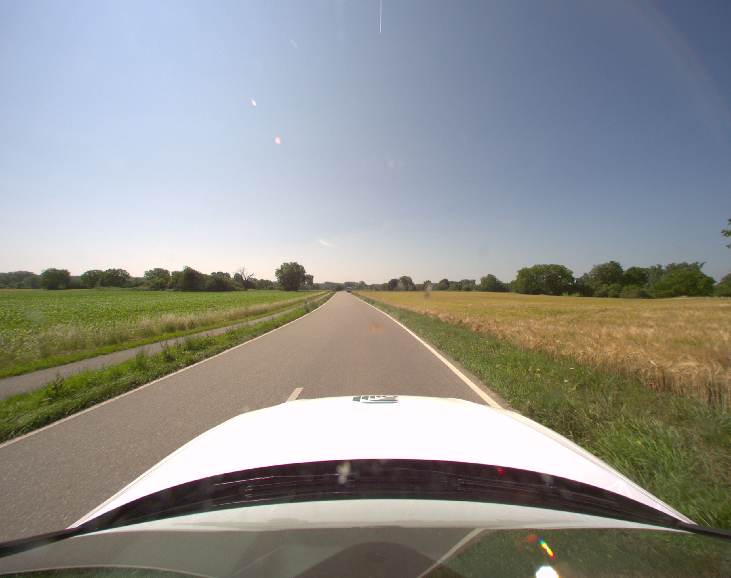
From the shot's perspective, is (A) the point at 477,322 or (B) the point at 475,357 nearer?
(B) the point at 475,357

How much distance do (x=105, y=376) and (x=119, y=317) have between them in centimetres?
2452

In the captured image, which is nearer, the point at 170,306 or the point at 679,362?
the point at 679,362

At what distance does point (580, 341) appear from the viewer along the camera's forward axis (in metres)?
5.73

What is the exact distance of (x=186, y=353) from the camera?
7.41 meters

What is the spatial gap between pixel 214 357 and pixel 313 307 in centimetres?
1848

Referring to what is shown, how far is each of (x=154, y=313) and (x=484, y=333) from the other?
103 ft

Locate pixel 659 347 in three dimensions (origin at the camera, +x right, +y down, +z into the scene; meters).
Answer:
(4.98, 0.97, 4.62)

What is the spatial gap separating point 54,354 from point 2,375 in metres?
2.23

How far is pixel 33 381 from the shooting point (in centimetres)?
602

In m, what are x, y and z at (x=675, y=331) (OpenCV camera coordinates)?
(8.46, 1.15, 7.43)

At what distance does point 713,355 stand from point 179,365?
9.35 metres

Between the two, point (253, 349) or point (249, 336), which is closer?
point (253, 349)

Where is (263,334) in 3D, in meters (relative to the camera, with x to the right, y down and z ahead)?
(-4.10, 1.78, 11.31)

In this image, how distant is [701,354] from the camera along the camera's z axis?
147 inches

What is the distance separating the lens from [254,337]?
10.4m

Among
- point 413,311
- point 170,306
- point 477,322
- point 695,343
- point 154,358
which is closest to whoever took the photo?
point 695,343

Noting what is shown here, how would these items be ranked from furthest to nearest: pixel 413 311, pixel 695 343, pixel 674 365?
1. pixel 413 311
2. pixel 695 343
3. pixel 674 365

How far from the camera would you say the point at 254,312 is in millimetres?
23792

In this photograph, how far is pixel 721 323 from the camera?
827 cm

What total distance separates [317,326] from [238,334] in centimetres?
399

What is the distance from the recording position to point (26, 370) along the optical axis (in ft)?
21.8

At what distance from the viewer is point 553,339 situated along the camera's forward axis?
6.35 m
